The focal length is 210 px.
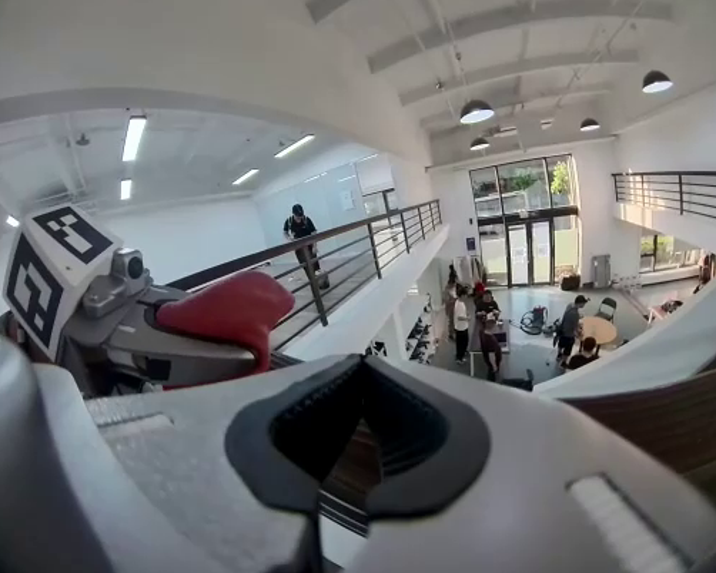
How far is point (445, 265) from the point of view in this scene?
23.676 ft

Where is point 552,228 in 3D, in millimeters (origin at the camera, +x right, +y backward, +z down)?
(6215, -5240, -1615)

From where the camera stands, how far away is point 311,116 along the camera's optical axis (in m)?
1.64

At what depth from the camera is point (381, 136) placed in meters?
2.87

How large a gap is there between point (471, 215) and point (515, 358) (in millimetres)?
4490

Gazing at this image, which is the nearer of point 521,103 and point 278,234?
point 521,103

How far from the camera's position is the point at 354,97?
222.1 centimetres

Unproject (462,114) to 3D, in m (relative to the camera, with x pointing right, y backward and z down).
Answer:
(1.448, -2.180, -2.304)

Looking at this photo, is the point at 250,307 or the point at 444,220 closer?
the point at 250,307

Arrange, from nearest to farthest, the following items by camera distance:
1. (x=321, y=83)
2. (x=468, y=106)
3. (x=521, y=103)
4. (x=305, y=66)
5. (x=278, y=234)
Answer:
(x=305, y=66)
(x=321, y=83)
(x=468, y=106)
(x=521, y=103)
(x=278, y=234)

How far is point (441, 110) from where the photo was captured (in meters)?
4.22

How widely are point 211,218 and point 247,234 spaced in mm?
1239

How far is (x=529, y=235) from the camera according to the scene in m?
5.70

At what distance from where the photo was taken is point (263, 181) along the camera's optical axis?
19.139ft

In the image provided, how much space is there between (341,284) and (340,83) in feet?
8.31

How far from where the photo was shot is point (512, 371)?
370.0 centimetres

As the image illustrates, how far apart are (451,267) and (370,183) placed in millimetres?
3942

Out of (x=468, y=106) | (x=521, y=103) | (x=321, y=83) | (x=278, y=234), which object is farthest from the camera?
(x=278, y=234)

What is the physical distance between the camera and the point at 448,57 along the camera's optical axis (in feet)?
7.39

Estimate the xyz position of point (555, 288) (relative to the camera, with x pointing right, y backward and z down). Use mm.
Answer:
(6496, -5638, 310)

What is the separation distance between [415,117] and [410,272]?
4355mm

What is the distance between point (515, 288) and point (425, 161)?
525.1cm

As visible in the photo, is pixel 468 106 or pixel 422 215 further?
pixel 422 215
